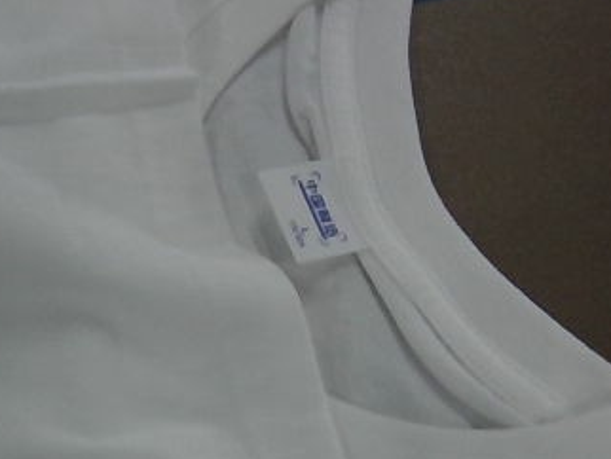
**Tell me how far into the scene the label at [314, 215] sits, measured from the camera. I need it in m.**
0.254 meters.

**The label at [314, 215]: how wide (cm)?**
1.8 centimeters.

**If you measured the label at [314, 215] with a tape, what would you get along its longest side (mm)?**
31 millimeters.

